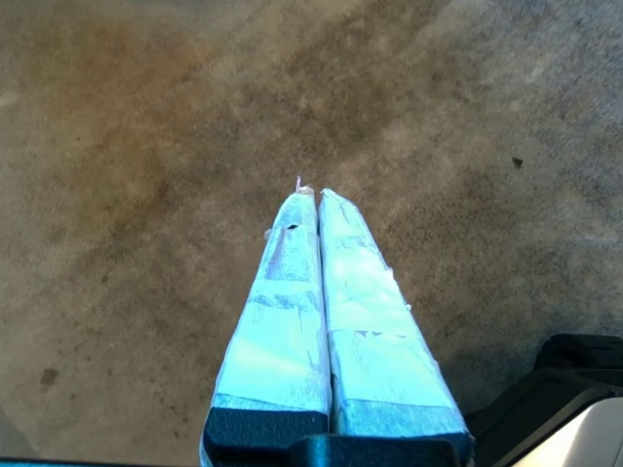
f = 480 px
<question>Checking: how far is pixel (160, 207) from my camera right now in m?</question>
<answer>0.568m</answer>
<question>Find the distance between pixel (563, 127) and the camera. Report lengths in m.</question>
<answer>0.604m</answer>
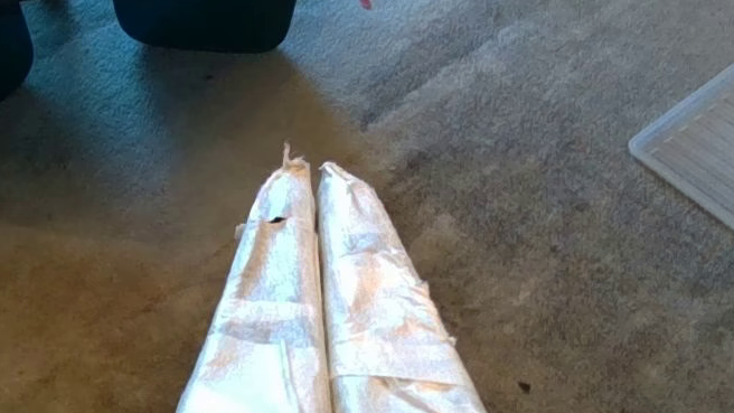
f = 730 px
<question>Checking: how far is pixel (163, 76) from my camera right now in m?</question>
<answer>0.996m</answer>
<question>Find the distance between pixel (47, 113) and the camera. Report lengths in m.</question>
<answer>0.931m</answer>
